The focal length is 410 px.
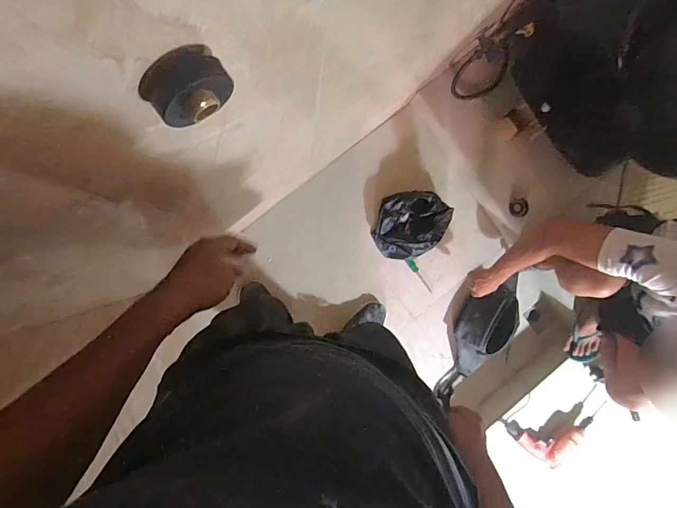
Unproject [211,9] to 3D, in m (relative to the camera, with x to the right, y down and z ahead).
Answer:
(-0.083, -0.160, 0.270)

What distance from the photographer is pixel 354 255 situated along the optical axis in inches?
55.79

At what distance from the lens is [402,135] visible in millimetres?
1389

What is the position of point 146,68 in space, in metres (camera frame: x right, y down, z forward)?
(-0.129, -0.125, 0.279)

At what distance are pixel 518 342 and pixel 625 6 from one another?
105.3 centimetres

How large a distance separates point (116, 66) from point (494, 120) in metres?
1.260

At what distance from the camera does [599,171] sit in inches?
49.24

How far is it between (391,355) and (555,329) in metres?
0.897

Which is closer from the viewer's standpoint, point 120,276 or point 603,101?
point 120,276

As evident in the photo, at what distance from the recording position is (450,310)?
142.4 cm

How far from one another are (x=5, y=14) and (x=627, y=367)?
50.32 inches

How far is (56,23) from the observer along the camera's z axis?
20.1 centimetres

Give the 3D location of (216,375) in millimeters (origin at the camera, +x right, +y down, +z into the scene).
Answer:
(-159, 158, 536)

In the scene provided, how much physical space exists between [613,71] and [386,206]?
74.4 cm

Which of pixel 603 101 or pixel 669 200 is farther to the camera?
pixel 669 200

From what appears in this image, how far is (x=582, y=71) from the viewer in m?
1.185

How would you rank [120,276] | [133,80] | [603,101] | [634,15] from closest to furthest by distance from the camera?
[133,80], [120,276], [634,15], [603,101]

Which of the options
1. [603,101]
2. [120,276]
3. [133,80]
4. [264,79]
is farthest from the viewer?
[603,101]

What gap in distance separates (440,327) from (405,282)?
0.682 feet

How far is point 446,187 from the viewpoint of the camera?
4.645ft

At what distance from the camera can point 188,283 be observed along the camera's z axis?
1.556ft

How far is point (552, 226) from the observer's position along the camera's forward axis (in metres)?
1.000

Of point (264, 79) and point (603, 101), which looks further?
point (603, 101)
